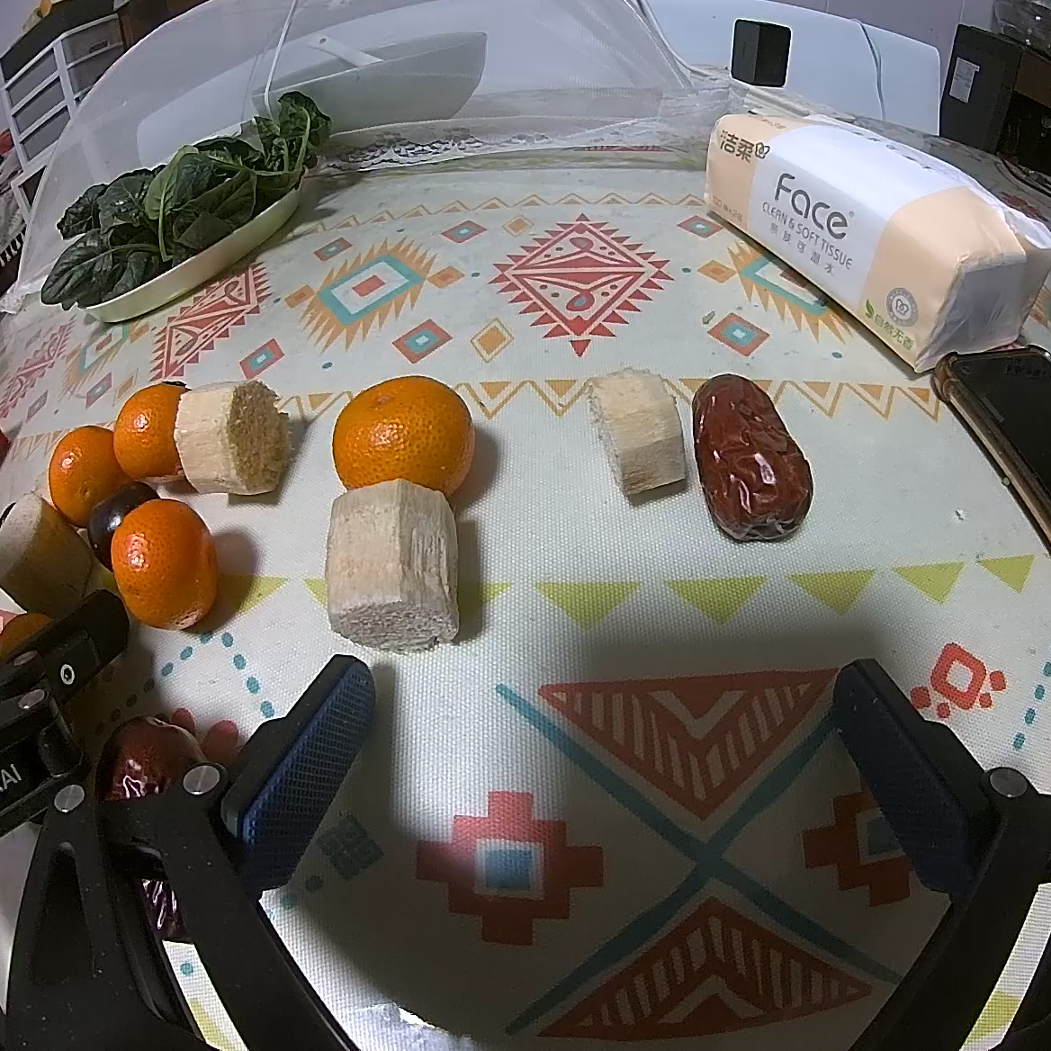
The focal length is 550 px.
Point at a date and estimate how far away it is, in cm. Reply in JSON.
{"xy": [754, 471], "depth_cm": 12.0}
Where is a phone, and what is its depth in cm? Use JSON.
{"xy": [1039, 419], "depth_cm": 14.9}
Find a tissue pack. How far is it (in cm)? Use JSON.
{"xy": [889, 228], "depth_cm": 15.1}
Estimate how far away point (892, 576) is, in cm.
13.0
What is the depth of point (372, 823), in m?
0.095
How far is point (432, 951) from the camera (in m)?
0.079
